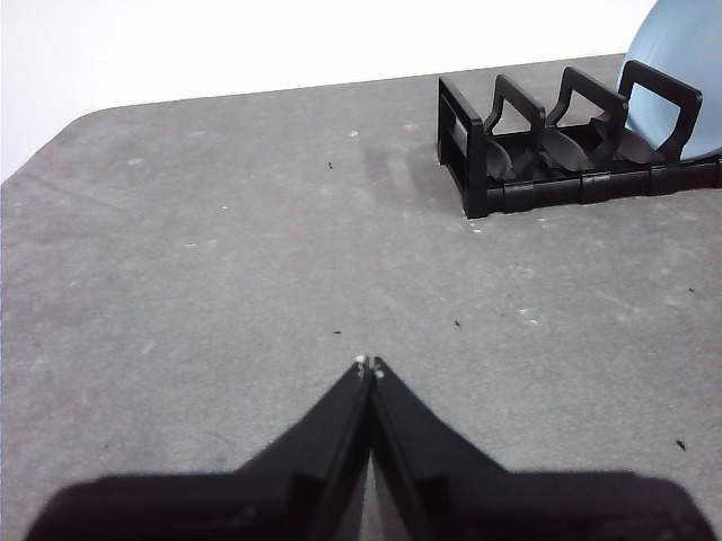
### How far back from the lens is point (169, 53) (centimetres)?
Roughly 69.7 centimetres from the viewpoint.

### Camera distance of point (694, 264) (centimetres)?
About 34.0 centimetres.

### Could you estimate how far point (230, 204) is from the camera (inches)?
Its depth is about 18.1 inches.

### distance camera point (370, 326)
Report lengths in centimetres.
I'd say 31.6 centimetres.

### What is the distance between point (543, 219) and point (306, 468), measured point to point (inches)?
roughly 14.1 inches

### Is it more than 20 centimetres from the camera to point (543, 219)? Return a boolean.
true

